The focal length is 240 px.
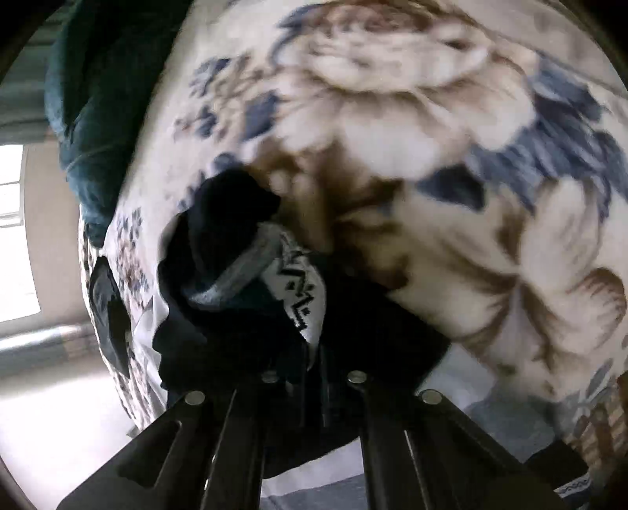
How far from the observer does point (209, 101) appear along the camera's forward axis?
213 mm

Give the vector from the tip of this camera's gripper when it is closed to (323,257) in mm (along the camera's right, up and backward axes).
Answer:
(8, 42, -21)

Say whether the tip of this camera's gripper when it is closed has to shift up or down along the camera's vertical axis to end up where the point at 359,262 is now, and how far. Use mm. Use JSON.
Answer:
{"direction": "up", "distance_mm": 39}

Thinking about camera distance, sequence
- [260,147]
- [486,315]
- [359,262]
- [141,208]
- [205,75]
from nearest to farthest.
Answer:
[486,315]
[359,262]
[260,147]
[205,75]
[141,208]

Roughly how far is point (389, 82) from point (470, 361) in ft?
0.592

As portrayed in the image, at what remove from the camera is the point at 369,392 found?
7.1 cm

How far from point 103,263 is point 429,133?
0.776 m

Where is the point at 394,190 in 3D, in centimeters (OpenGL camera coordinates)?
(4.9, 4.3, -12.8)

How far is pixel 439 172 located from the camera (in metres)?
0.112

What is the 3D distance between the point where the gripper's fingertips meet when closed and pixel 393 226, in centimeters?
7.6

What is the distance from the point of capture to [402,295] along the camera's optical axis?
13.0cm

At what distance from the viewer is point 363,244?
140 mm

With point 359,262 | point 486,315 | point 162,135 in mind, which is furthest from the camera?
point 162,135

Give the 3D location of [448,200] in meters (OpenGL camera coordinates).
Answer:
(0.076, 0.036, -0.112)

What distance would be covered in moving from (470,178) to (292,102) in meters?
0.140

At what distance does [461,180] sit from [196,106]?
29.6cm

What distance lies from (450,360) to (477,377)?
0.073 ft

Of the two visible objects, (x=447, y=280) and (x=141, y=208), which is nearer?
(x=447, y=280)

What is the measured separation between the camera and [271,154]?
17.2cm

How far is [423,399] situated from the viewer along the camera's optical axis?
0.065m

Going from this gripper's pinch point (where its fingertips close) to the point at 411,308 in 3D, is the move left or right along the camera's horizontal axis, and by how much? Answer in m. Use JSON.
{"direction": "right", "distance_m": 0.058}

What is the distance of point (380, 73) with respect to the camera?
12.0 centimetres

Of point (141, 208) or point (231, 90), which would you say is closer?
point (231, 90)

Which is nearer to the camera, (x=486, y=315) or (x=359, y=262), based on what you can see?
(x=486, y=315)

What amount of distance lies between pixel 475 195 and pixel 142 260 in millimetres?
438

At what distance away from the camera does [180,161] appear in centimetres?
24.8

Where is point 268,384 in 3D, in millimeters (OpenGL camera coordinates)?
(-14, -41, -75)
